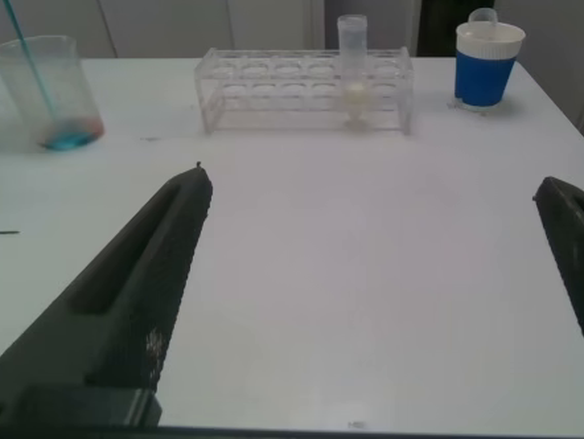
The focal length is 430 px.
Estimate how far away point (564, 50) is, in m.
1.50
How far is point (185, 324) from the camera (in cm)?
29.7
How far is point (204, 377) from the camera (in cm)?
26.7
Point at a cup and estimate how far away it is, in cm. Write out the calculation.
Pixel: (489, 41)
Opposite edges: (457, 50), (510, 70)
Span in pixels = √((510 - 457)² + (70 - 50)²) = 57 px
True span ≈ 6.6 cm
Depth = focal length · true span / span in pixels = 430 · 6.6 / 57 = 49.8 cm
